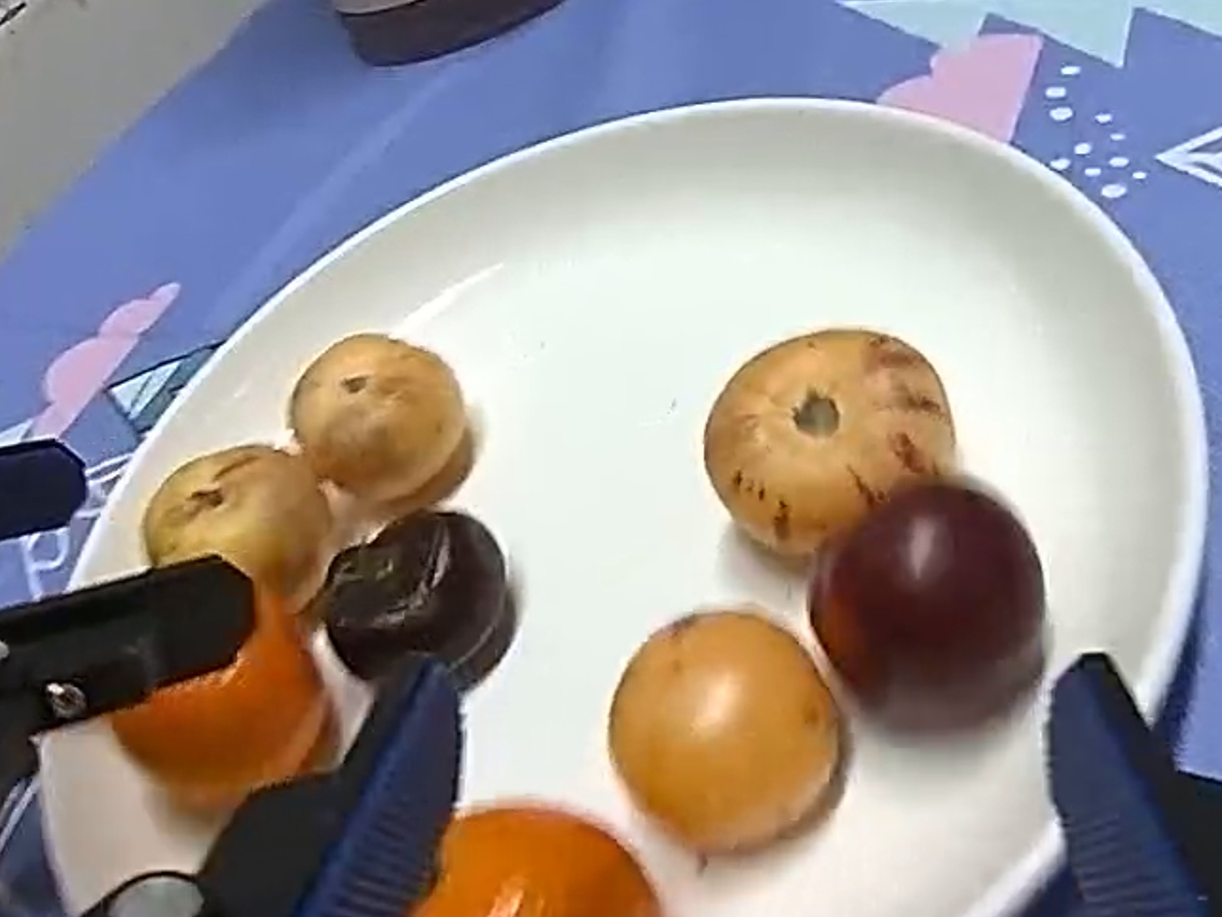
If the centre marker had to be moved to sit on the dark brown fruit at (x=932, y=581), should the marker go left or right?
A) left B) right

B)

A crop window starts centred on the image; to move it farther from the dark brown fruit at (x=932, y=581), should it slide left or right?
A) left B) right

A)

